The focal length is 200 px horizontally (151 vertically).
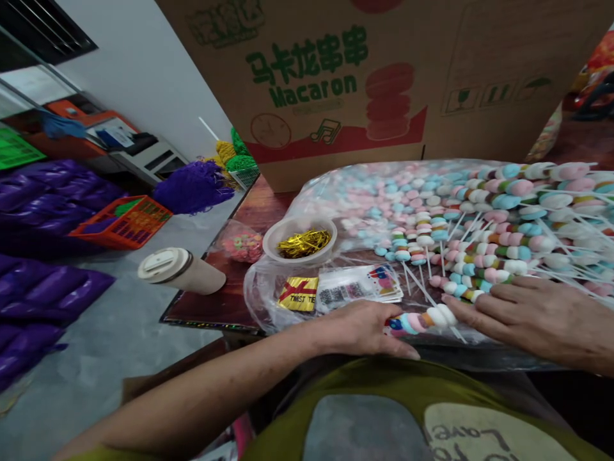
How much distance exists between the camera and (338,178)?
0.502 metres

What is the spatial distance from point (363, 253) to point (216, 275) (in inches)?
12.75

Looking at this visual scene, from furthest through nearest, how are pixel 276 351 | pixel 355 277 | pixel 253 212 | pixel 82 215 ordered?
1. pixel 82 215
2. pixel 253 212
3. pixel 355 277
4. pixel 276 351

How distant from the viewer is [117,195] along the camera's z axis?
216.5 cm

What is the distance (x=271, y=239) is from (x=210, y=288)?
0.605ft

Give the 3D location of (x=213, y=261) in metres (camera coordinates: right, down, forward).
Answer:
(-0.247, 0.109, 0.564)

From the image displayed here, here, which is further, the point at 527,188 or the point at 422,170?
the point at 422,170

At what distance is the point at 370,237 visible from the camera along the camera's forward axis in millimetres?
429

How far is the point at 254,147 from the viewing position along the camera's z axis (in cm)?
57.5

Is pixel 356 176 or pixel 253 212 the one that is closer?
pixel 356 176

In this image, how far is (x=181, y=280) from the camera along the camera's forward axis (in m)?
0.383

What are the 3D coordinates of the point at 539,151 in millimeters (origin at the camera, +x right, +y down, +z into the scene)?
(593, -268, 460)

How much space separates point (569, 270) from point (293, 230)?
0.498m

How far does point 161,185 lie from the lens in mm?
2240

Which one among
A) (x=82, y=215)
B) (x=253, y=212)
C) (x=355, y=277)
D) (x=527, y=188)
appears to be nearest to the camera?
(x=527, y=188)

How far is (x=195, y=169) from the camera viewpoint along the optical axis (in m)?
1.998

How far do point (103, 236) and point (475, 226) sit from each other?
2.488 meters

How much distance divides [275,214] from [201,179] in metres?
1.673

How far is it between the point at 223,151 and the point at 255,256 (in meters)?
1.833

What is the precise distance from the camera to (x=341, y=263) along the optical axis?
16.66 inches

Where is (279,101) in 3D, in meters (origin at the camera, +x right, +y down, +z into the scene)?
(-0.058, -0.375, 0.456)

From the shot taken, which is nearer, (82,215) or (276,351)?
(276,351)

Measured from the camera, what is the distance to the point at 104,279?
1811 millimetres
